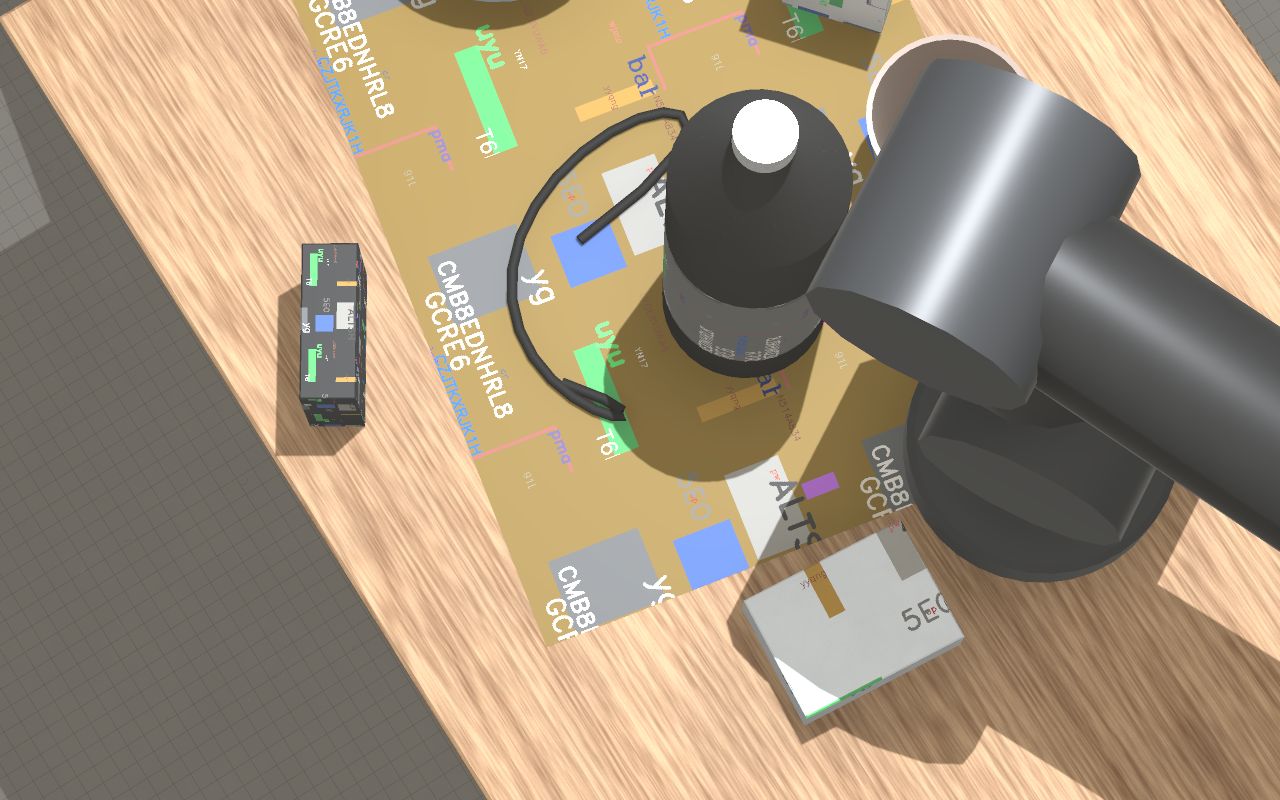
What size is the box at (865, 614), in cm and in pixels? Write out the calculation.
Actual size: about 9.4 cm
Edges: (772, 664), (933, 580)
Apparent size = sqrt((933 - 772)^2 + (664 - 580)^2) = 182 px
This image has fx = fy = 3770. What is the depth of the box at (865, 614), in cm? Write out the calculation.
Distance = focal length * actual size / apparent size = 3770 * 9.4 / 182 = 194.7 cm
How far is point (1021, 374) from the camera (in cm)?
163.6
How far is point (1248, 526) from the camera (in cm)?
165.8
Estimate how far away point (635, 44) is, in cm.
203.2
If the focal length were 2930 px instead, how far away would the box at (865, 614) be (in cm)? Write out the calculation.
Distance = focal length * actual size / apparent size = 2930 * 9.4 / 182 = 151.3 cm
